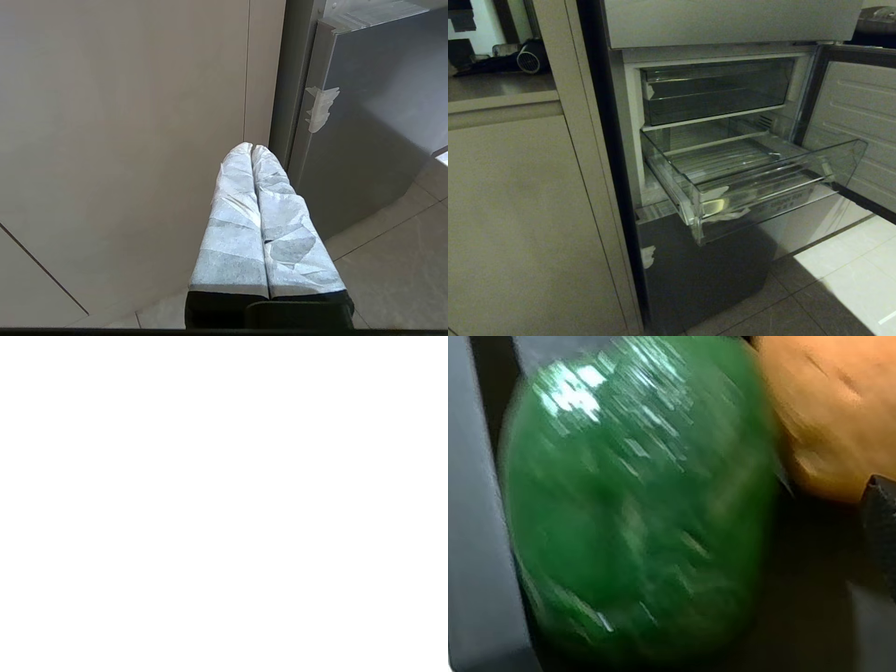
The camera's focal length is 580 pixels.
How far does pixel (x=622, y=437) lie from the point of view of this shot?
Roughly 14.1 cm
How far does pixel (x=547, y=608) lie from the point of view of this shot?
Roughly 14.6 cm
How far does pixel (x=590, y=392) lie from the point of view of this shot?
Roughly 14.7 cm
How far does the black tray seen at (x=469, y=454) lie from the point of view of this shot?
Roughly 19.7 cm
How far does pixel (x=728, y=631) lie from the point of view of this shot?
Roughly 15.6 cm
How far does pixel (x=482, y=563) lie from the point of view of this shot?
Roughly 17.5 cm
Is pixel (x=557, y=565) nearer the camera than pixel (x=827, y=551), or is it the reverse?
Pixel (x=557, y=565)
